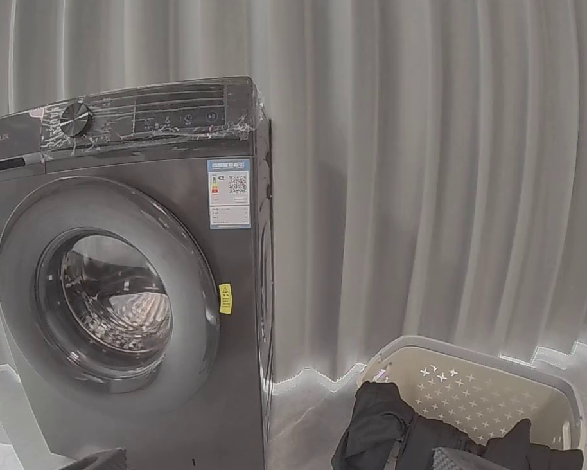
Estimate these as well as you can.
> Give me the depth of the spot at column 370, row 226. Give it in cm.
105.5
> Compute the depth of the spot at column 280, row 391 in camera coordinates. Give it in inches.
40.4
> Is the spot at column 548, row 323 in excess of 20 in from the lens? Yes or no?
Yes.
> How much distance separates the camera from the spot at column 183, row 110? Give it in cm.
49.7
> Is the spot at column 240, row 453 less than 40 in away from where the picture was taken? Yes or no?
Yes.
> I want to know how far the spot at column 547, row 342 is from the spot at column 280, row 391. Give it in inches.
44.6
